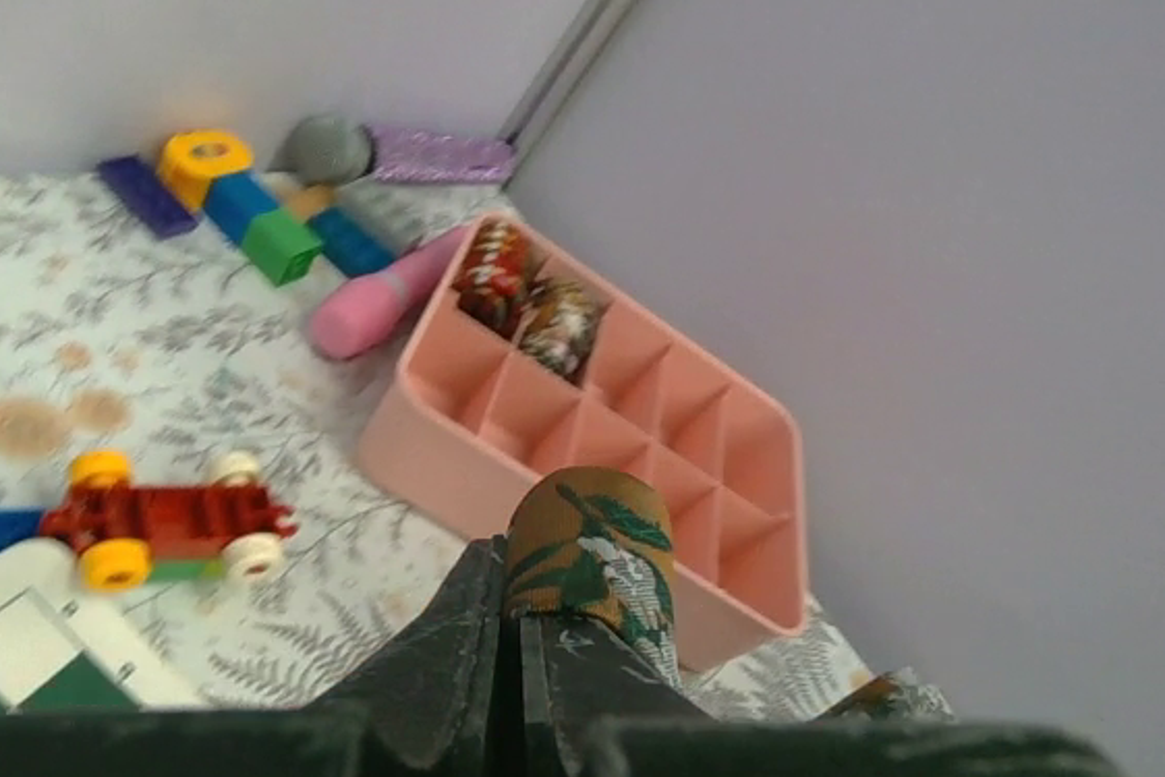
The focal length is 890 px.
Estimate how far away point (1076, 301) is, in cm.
61.1
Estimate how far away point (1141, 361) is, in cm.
59.6
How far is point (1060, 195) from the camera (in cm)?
60.2
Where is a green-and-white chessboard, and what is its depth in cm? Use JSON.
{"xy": [17, 645], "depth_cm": 38.1}
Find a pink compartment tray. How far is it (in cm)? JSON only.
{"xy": [479, 423], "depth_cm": 54.6}
